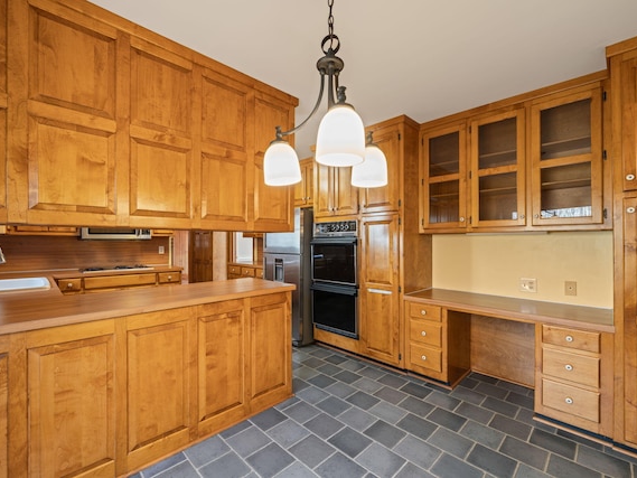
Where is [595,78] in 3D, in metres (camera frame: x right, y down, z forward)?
(1.96, -1.14, 2.15)

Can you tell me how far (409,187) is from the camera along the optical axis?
289 cm

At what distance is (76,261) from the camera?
3.91 m

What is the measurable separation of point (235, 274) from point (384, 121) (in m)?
3.60

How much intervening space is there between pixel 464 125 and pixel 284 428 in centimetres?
292

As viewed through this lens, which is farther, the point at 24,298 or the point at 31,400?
the point at 24,298

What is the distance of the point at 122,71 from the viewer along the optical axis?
5.17ft

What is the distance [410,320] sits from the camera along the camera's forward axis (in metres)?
2.79

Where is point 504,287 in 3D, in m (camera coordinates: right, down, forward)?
(1.73, 0.45, 2.80)

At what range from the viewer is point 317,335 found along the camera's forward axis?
3.65 metres

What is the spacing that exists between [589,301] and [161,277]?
188 inches

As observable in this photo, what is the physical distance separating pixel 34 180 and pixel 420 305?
2.81 meters

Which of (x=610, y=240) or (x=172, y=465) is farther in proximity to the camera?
(x=610, y=240)

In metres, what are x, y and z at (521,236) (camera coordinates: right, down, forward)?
(1.84, -0.02, 2.73)

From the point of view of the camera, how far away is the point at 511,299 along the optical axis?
2683mm

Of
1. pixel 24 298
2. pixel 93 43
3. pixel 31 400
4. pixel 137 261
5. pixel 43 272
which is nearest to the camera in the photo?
pixel 31 400

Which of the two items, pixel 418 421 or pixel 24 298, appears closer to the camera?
pixel 24 298

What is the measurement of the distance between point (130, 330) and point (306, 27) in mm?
1917

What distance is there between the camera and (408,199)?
288 cm

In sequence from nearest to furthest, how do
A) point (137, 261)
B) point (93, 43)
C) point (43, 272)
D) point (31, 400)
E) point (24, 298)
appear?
point (31, 400) < point (93, 43) < point (24, 298) < point (43, 272) < point (137, 261)

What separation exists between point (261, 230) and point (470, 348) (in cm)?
241

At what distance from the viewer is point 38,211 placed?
1.35 metres

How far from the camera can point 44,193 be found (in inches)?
53.9
